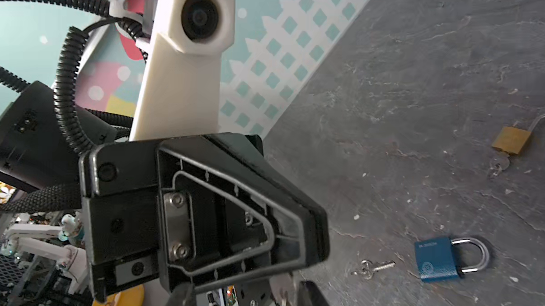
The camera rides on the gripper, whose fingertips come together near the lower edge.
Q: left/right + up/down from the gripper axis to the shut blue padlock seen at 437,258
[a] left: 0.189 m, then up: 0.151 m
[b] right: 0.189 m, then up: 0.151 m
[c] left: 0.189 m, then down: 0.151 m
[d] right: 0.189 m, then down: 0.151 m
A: d
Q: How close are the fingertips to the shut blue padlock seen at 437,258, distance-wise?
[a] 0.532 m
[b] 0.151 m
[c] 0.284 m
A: c
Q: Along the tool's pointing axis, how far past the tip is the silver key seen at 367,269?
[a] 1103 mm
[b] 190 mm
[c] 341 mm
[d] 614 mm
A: b
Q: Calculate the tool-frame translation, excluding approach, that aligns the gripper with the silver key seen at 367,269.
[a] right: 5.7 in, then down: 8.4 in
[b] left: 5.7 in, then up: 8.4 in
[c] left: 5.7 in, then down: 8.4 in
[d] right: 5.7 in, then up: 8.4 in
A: a
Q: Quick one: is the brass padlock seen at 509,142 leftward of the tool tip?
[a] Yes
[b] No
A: b
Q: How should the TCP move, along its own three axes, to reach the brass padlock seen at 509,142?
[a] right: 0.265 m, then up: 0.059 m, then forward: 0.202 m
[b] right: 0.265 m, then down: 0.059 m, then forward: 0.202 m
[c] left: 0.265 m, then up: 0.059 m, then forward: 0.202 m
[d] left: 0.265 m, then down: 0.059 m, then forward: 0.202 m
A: b
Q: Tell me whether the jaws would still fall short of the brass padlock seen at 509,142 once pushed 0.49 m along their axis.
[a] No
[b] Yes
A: a
